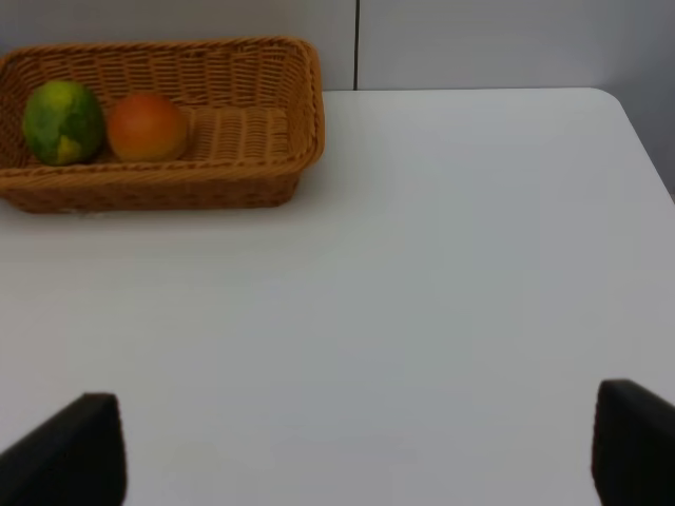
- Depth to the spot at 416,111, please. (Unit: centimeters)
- approx. 64.7 cm
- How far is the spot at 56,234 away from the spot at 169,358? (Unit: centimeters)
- approx. 16.4 cm
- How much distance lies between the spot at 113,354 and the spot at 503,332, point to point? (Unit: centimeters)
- approx. 27.2 cm
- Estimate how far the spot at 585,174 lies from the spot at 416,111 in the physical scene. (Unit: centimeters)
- approx. 17.4 cm
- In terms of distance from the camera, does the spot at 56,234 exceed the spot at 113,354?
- yep
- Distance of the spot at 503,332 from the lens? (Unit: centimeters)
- approx. 45.6 cm
